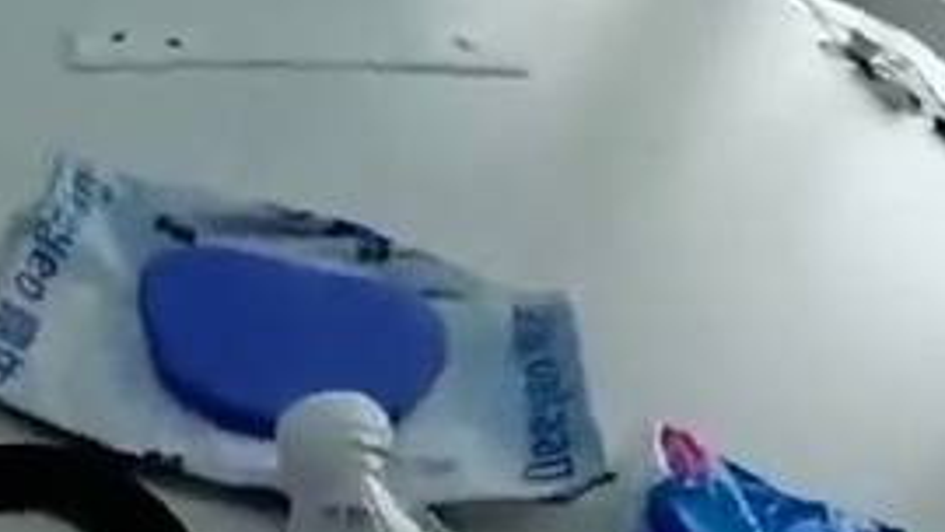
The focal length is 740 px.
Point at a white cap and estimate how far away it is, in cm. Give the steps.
Position in the image: (334, 428)
Opposite edges: (278, 439), (393, 439)
Apparent span = 393 - 278 = 115 px
Real span ≈ 3.1 cm
Distance = focal length · real span / apparent span = 740 · 3.1 / 115 = 19.9 cm
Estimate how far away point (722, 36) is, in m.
0.740
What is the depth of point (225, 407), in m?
0.218
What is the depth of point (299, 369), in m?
0.236
